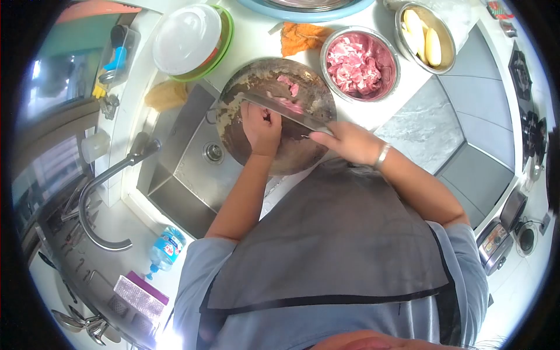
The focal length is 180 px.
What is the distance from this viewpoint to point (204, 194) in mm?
846

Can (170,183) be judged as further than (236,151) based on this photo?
Yes

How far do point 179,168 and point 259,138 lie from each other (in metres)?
0.65

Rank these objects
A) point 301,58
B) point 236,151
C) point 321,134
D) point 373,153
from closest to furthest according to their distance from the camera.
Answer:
point 373,153 → point 321,134 → point 301,58 → point 236,151

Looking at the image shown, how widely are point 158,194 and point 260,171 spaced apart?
79.2 centimetres

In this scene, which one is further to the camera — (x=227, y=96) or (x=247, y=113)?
(x=227, y=96)

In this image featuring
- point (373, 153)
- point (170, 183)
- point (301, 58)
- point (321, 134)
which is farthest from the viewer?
point (170, 183)

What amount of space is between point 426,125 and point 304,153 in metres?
1.35

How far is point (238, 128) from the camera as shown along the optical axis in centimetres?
41.9

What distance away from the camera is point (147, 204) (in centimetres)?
65.0

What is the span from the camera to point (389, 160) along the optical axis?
0.26 meters

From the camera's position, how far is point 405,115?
1.12 meters

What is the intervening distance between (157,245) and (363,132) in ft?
2.80

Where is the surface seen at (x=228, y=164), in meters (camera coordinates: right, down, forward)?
(-0.261, -0.036, 0.773)

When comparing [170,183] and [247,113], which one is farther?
[170,183]

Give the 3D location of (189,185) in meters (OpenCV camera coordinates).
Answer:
(-0.505, 0.064, 0.831)

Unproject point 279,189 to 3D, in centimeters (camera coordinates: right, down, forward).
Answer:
(-2.1, 4.8, 52.4)

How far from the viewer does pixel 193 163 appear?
2.542 ft

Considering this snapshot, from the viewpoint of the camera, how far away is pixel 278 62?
34.3 cm

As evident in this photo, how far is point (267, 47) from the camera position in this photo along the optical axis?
36.3 centimetres

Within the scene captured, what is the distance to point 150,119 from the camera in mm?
466

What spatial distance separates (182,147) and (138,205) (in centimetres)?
38.0

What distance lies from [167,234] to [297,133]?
2.260ft
